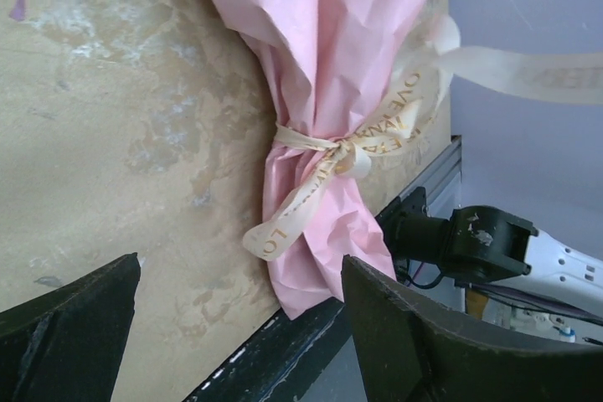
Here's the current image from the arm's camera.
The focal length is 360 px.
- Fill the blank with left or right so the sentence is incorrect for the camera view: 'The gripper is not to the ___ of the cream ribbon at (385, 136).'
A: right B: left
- B: left
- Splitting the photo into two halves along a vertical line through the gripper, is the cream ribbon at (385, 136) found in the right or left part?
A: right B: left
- A: right
